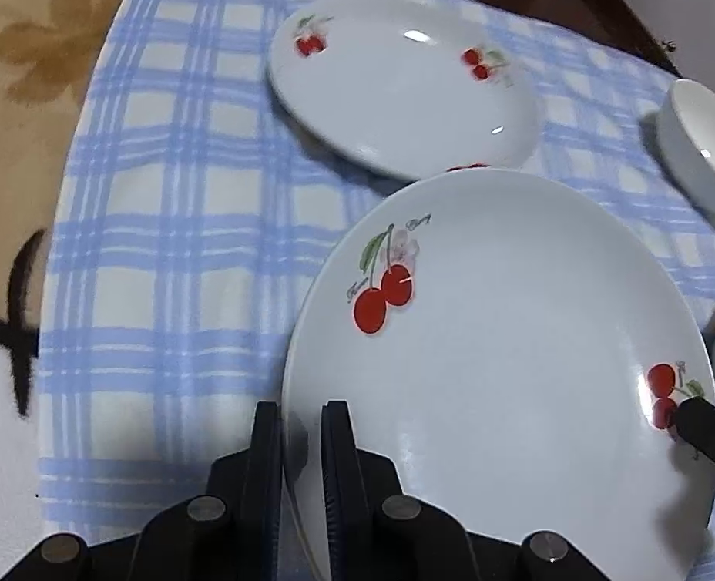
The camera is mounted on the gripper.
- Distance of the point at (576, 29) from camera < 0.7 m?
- No
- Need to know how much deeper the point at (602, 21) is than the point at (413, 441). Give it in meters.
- 1.40 m
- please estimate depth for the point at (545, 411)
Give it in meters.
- 0.16 m
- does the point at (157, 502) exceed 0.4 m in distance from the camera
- No
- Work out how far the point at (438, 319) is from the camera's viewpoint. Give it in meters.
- 0.16 m
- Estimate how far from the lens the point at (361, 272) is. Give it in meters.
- 0.15 m
